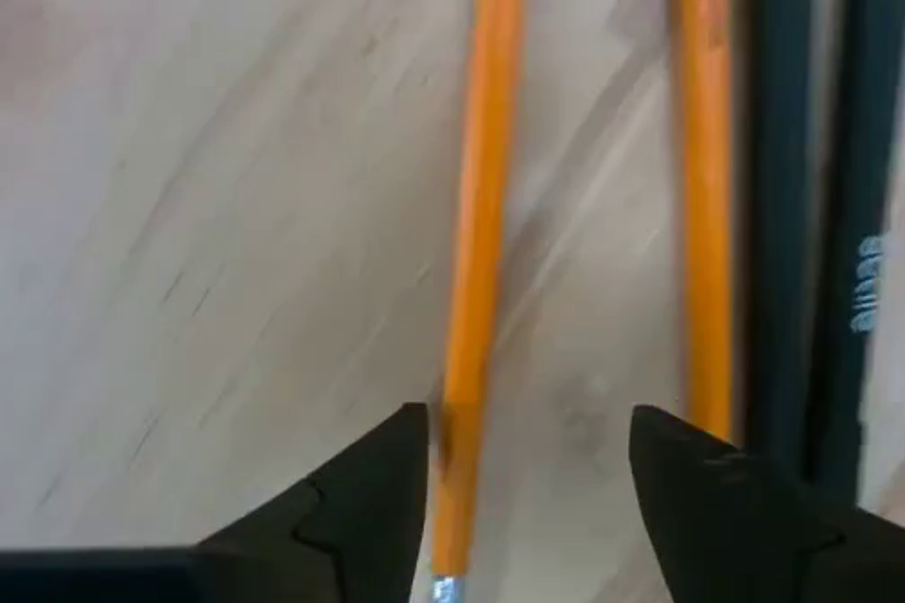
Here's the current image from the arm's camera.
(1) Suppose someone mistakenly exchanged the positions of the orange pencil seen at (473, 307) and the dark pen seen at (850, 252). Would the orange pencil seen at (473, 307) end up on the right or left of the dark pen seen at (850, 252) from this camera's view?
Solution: right
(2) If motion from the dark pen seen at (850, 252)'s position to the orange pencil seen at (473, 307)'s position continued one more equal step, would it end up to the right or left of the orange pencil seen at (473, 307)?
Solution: left
